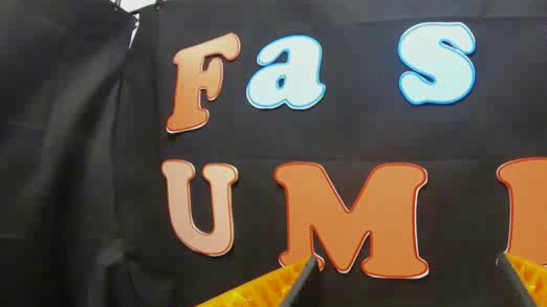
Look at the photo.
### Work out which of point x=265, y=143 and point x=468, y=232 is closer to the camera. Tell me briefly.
Point x=468, y=232 is nearer.

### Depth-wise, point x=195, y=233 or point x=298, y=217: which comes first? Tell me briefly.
Looks like point x=298, y=217.

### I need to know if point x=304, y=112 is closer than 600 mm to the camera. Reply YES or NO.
NO

